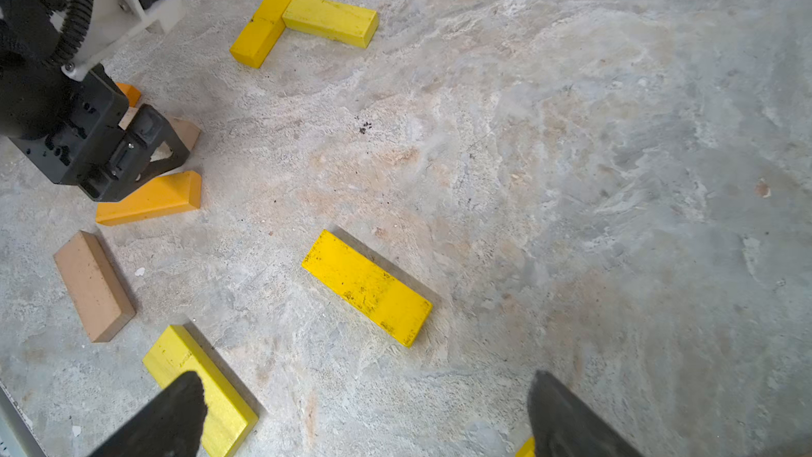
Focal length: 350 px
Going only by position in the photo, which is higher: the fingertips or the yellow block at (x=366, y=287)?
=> The yellow block at (x=366, y=287)
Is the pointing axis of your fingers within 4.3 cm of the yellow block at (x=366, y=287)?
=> No
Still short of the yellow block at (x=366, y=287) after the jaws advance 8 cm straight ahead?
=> Yes
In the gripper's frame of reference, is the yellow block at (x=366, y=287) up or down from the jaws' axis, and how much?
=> Down 7.3 cm
